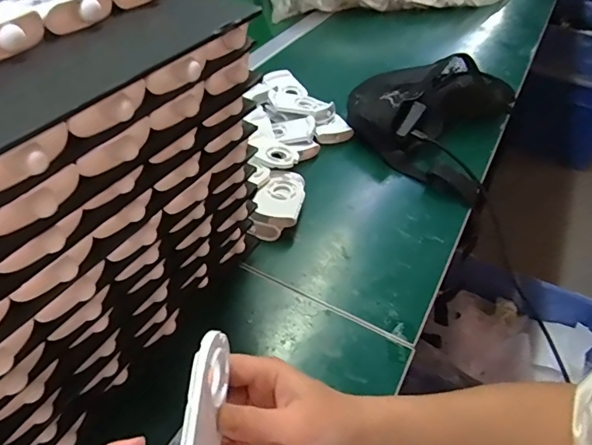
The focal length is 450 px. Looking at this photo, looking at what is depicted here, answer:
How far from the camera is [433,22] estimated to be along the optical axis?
1.152 m

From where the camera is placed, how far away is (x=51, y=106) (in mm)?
300

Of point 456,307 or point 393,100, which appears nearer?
point 393,100

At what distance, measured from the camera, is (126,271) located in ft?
1.123

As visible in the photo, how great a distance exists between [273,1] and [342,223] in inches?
30.90

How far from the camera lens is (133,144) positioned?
0.277 m

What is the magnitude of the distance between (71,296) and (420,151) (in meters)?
0.508

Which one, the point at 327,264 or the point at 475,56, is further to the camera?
the point at 475,56

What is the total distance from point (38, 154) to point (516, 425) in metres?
0.384

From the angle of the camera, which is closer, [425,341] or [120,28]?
[120,28]

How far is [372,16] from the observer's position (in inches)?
46.81

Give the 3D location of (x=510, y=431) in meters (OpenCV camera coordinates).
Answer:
(0.165, 0.161, 0.363)

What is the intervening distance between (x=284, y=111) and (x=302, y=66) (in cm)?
84.5

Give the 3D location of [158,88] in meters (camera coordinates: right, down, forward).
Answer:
(-0.090, -0.088, 0.289)

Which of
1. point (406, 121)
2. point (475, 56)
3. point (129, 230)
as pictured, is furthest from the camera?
point (475, 56)

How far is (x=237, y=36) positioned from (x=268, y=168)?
0.264 m

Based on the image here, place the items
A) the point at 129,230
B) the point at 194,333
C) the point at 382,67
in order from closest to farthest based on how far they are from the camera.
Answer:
the point at 129,230 < the point at 194,333 < the point at 382,67

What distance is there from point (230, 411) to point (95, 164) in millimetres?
176

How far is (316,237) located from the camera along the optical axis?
1.782ft

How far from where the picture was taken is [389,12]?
1.175 meters

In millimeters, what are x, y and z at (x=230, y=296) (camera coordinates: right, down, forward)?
(-68, 77, 473)

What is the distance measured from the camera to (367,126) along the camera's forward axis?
2.161 feet

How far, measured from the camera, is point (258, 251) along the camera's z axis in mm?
523
